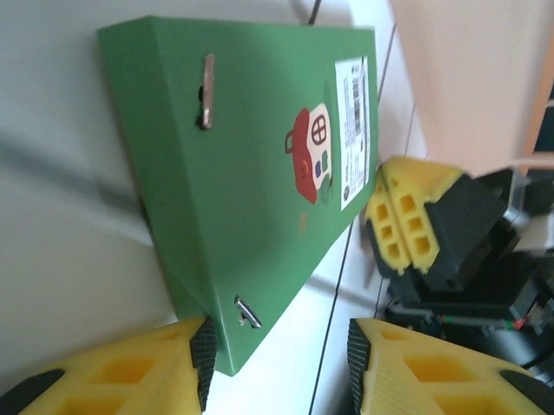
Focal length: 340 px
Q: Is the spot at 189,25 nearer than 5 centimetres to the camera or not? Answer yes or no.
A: No
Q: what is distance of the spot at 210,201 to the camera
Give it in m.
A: Roughly 0.080 metres
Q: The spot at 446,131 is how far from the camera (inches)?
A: Roughly 16.7 inches
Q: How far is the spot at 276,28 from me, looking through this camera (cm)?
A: Roughly 9.6 centimetres
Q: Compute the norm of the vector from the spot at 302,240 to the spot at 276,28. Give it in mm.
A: Roughly 69 millimetres
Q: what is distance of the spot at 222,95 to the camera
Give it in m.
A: Roughly 0.079 metres
